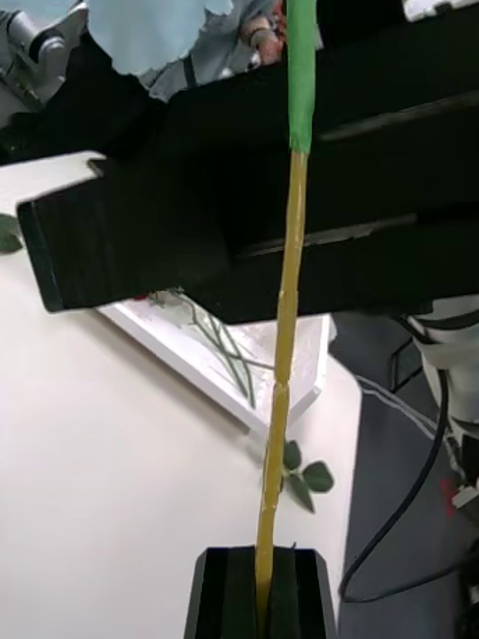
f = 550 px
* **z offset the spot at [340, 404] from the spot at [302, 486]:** 9.8 inches
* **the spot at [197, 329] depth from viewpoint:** 33.6 inches
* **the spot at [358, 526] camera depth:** 83.6 inches
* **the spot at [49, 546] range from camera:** 19.1 inches
